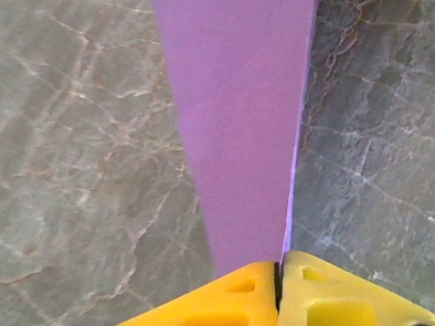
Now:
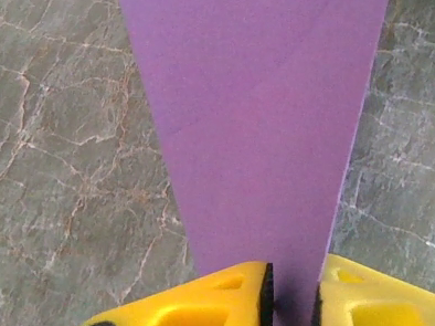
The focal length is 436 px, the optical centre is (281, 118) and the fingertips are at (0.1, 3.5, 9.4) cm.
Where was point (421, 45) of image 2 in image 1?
out of view
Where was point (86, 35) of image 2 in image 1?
[138, 2]
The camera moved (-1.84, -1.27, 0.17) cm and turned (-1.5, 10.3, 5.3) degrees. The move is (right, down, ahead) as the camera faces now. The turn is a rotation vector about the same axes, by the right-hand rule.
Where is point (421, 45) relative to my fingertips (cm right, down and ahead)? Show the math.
Same point in image 1: out of view, so can't triangulate
Depth ≈ 12.1 cm
Right of the camera = (x - centre x) · depth / focal length = (421 - 281) · 12.1 / 436 = 3.9 cm
Down from the camera = (y - centre y) · depth / focal length = (45 - 118) · 12.1 / 436 = -2.0 cm
From the fingertips = (right, down, depth) - fingertips = (3.9, -2.0, 12.1) - (0.1, 3.5, 9.4) = (3.8, -5.5, 2.7) cm
Would the fingertips close on that exact spot? no
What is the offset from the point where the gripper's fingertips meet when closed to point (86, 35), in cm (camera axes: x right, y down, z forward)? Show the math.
Same point in image 1: (138, 2)
Lens distortion: small
Corrected for the turn = (138, 2) rotated by (1.5, -10.3, -5.3) degrees = (31, -2)
Parallax in x = 31 - 86 = -55 px
Pixels from centre = 31 - 281 = -250 px
Depth = (focal length · move right - pixels from centre · move ahead) / parallax = (436 · (-1.84) - (-250) · 0.17) / (-55) = (-802.24 - (-42.5)) / (-55) = -759.74 / (-55) = 13.8 cm
Right of the camera = (x - centre x) · depth / focal length = (86 - 281) · 13.8 / 436 = -6.2 cm
Down from the camera = (y - centre y) · depth / focal length = (35 - 118) · 13.8 / 436 = -2.6 cm
From the fingertips = (right, down, depth) - fingertips = (-6.2, -2.6, 13.8) - (0.1, 3.5, 9.4) = (-6.3, -6.1, 4.4) cm
Would the fingertips close on that exact spot? no
